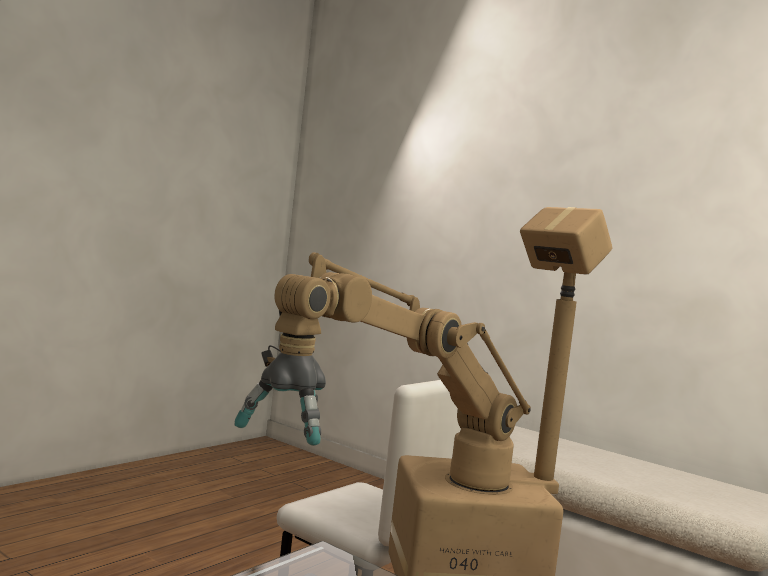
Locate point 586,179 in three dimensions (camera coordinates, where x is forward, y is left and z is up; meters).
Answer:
(3.743, -1.075, 0.576)

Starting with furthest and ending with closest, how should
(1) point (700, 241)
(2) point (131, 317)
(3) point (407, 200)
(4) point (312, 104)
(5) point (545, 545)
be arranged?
(4) point (312, 104)
(3) point (407, 200)
(2) point (131, 317)
(1) point (700, 241)
(5) point (545, 545)

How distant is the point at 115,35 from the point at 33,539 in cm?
260.0

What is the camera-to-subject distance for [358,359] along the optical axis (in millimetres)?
4664

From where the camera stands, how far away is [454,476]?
1766 millimetres

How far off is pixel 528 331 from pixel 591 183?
2.852 ft

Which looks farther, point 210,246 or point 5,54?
point 210,246

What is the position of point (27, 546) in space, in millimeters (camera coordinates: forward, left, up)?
(3060, 1547, -1122)

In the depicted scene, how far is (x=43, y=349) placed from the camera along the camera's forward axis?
3.757 m

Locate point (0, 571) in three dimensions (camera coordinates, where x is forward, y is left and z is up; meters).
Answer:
(2.827, 1.537, -1.136)

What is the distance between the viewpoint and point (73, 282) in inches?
151.24

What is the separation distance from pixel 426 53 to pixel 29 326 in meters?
2.781

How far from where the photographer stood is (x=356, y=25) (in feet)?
15.562

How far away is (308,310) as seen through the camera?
116.3 centimetres

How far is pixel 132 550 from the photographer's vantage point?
3134mm

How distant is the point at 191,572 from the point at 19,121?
232.8cm

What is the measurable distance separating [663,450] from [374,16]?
10.460 feet

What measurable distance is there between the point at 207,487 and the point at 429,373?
1452mm

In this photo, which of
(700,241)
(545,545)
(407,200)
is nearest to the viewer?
(545,545)

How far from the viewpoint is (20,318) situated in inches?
143.32

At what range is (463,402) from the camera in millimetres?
1680

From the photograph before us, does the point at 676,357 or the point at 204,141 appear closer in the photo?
the point at 676,357
